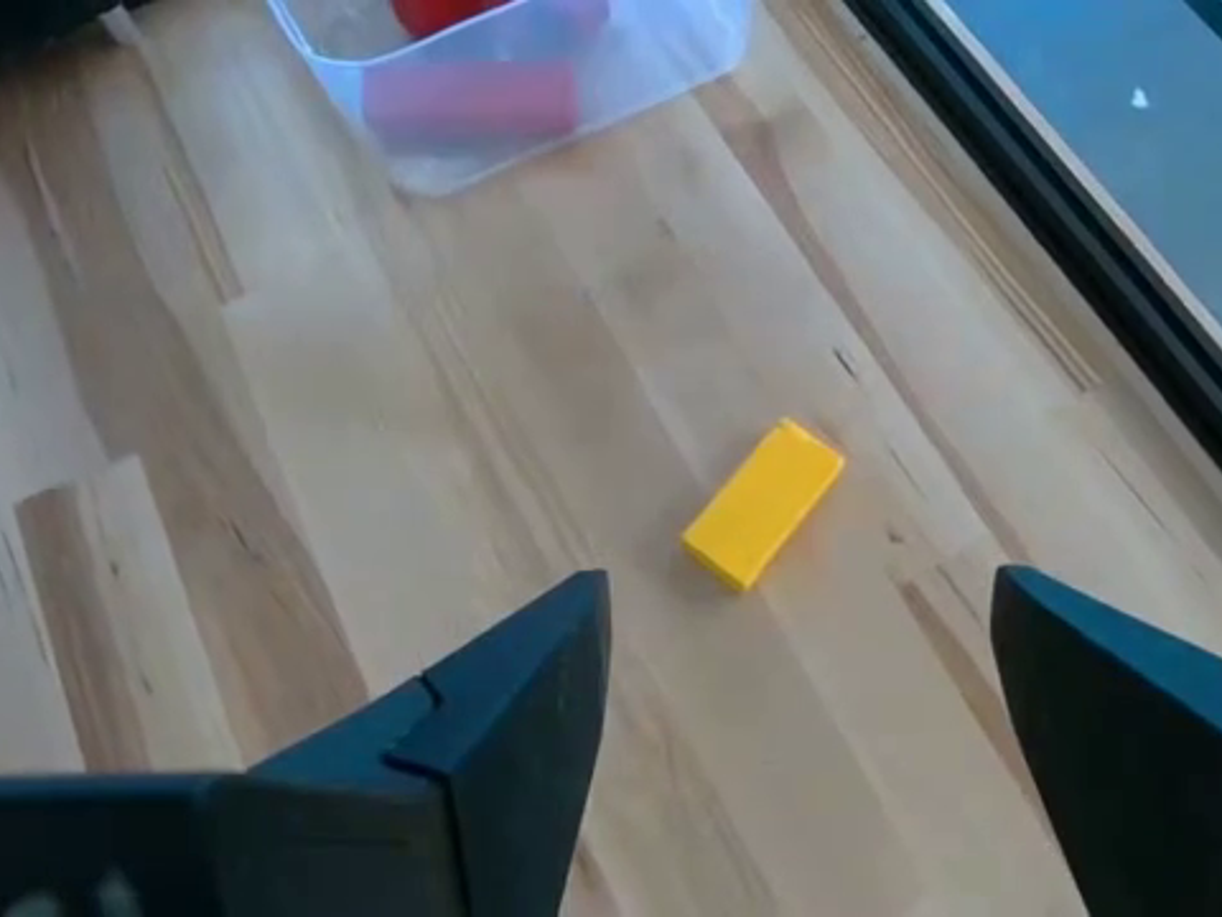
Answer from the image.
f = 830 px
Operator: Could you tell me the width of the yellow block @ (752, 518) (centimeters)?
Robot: Just about 2.9 centimeters.
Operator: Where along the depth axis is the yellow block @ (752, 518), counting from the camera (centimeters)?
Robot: Close to 29.5 centimeters.
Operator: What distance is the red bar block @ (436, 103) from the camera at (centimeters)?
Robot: Approximately 30.7 centimeters.
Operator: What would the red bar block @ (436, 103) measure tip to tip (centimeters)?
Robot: Best guess, 8.6 centimeters.
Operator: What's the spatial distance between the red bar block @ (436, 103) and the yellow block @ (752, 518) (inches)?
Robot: Just about 7.6 inches.
